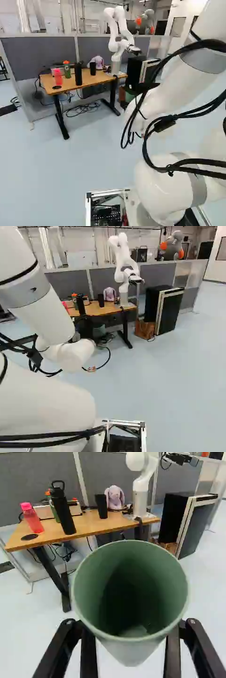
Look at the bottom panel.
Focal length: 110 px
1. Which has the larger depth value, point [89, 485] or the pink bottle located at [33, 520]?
I think point [89, 485].
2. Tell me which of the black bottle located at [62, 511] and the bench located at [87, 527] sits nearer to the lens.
The closer one is the black bottle.
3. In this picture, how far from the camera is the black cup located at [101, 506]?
The camera is 0.929 m from the black cup located at [101, 506].
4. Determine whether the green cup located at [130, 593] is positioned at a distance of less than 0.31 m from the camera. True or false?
true
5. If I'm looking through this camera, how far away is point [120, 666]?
0.710 m from the camera.
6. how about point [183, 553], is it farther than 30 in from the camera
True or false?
true
